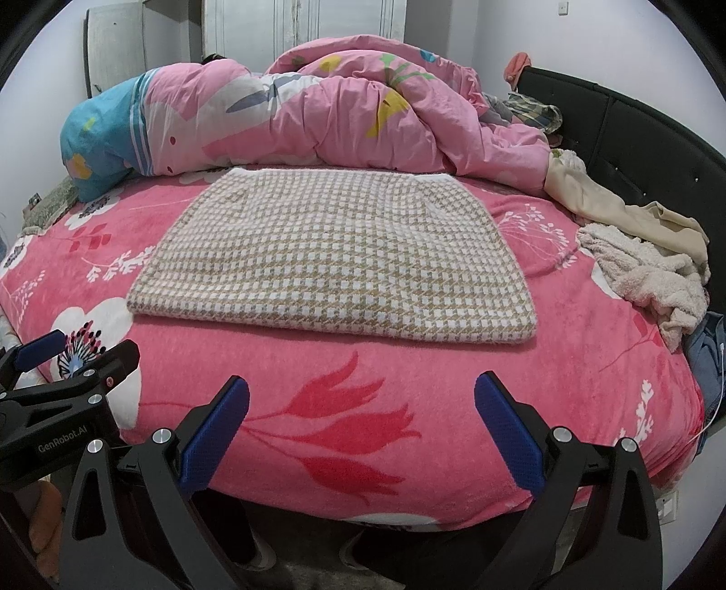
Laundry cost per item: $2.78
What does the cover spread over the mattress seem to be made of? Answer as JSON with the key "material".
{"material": "soft, plush fabric"}
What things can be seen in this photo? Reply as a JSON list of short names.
["bed", "patterned bed cover", "checked cloth", "bundled quilt", "headboard", "pile of clothes or fabric", "cabinet doors", "gripper jaws", "wall"]
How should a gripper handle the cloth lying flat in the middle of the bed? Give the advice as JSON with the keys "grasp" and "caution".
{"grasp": "pinch an edge or corner and lift slowly", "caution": "avoid catching the bed cover underneath"}
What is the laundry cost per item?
$2.78 per item
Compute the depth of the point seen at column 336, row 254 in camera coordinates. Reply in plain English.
It's 27.1 centimeters away.
